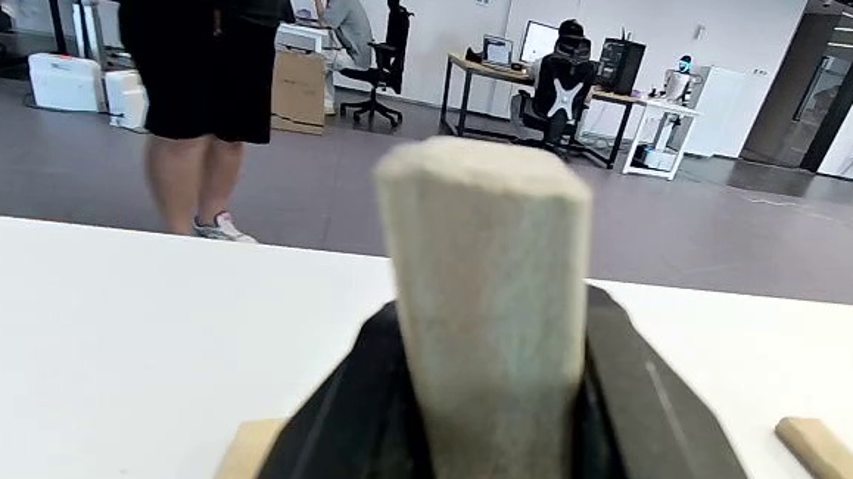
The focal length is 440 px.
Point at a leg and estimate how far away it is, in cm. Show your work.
Location: (488, 342)
Endpoints: (410, 372), (582, 372)
Size in the image = 582 - 410 = 172 px
Real size ≈ 2.4 cm
Depth = focal length × real size / size in the image = 440 × 2.4 / 172 = 6.1 cm
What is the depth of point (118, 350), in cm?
30.6
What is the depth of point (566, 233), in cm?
5.5
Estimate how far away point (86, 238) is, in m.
0.40
